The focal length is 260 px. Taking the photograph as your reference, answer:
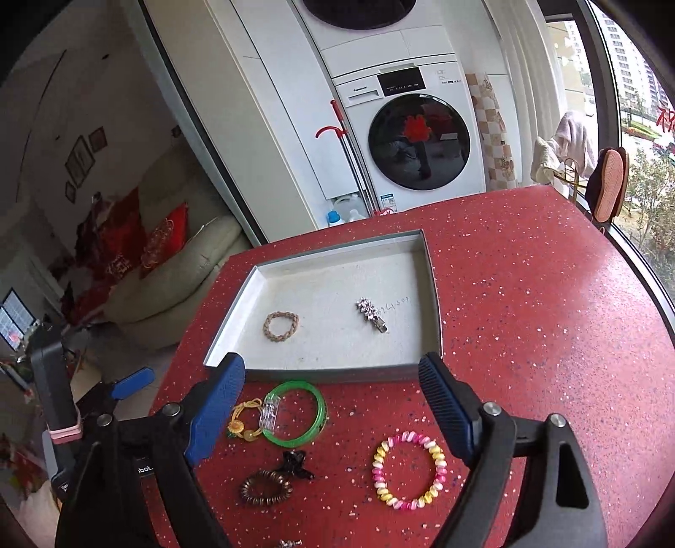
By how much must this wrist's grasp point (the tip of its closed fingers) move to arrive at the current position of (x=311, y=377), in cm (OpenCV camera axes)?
(-2.0, 5.5, 12.6)

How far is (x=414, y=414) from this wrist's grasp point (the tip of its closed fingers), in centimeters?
13.5

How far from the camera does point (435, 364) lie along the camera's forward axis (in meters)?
0.10

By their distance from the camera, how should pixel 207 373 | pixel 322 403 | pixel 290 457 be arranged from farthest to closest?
pixel 207 373, pixel 322 403, pixel 290 457

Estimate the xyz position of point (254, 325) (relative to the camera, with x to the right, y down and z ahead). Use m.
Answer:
(-0.117, 0.058, 0.384)

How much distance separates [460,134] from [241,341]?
1.24 meters

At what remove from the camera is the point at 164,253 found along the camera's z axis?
1207 millimetres

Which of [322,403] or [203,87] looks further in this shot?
[203,87]

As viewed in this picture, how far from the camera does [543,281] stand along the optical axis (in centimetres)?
24.0

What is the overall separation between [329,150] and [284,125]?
0.27 m

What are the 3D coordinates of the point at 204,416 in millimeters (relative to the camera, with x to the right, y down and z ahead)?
(-41, 42, 70)

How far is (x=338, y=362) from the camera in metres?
0.28

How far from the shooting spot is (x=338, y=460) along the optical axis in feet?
0.66

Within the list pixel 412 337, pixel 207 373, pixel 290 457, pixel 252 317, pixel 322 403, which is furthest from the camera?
pixel 252 317

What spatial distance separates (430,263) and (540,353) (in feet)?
0.54

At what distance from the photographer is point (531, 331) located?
0.21m

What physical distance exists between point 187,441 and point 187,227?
5.088 ft

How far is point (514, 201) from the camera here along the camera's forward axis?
1.203ft

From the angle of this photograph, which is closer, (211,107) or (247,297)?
(247,297)

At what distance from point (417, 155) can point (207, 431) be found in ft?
4.27

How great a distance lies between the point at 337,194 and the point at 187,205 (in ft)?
2.96

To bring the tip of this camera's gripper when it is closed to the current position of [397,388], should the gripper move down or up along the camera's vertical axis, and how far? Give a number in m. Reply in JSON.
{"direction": "down", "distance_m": 0.062}

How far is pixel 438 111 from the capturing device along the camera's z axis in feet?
2.96

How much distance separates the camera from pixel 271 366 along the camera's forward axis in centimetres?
31.1

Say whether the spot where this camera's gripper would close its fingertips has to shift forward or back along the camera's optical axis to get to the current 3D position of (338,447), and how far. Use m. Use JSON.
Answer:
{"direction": "forward", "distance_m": 0.081}

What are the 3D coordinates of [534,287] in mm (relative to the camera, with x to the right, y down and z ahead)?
(245, -1, 242)

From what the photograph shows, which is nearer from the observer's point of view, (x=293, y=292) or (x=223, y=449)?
(x=223, y=449)
